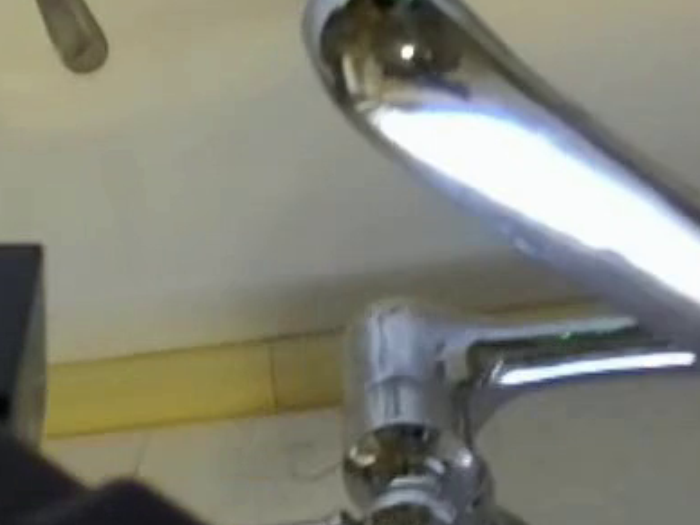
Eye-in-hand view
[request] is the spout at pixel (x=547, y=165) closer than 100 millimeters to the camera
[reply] no
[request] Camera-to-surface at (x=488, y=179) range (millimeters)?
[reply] roughly 234 millimeters
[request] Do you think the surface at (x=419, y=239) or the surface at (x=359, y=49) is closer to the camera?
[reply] the surface at (x=359, y=49)
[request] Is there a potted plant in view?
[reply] No, there is no potted plant in view.
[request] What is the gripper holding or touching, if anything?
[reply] Nothing that can be clearly seen
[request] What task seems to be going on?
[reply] Possibly reaching for or operating a faucet
